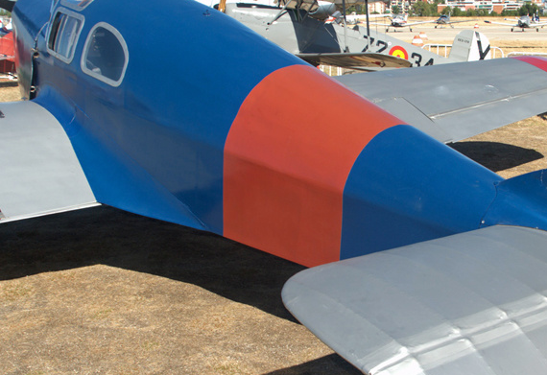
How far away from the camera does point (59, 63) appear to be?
22.7 ft

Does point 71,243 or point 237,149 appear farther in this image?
point 71,243

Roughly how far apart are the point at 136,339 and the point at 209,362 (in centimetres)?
71

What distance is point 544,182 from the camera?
10.3 feet

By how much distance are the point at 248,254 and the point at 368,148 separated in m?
2.97

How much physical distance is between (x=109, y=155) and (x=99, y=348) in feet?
5.95

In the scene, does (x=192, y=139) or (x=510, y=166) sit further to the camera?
(x=510, y=166)

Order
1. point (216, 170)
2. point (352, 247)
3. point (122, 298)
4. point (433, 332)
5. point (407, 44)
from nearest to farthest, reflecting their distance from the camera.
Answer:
point (433, 332) → point (352, 247) → point (216, 170) → point (122, 298) → point (407, 44)

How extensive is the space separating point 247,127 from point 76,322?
2.11 m

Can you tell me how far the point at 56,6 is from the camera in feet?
24.1

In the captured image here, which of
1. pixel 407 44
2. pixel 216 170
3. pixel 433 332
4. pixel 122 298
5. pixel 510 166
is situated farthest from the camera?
pixel 407 44

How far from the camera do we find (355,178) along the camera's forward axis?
4043 millimetres

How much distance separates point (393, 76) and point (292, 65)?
399 cm

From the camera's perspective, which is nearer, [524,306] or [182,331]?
[524,306]

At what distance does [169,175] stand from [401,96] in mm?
3666

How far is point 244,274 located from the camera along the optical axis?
6.25 metres

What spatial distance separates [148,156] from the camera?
5.61m

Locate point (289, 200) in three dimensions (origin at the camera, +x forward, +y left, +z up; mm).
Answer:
(4439, -118, -92)

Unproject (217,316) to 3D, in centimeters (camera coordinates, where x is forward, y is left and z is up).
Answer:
(536, 43, -105)

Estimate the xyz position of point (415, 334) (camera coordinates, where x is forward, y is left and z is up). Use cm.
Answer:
(206, -46, -48)

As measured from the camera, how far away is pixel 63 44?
22.6 feet

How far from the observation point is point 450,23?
76658 mm

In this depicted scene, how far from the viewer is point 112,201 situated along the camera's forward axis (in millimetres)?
5796
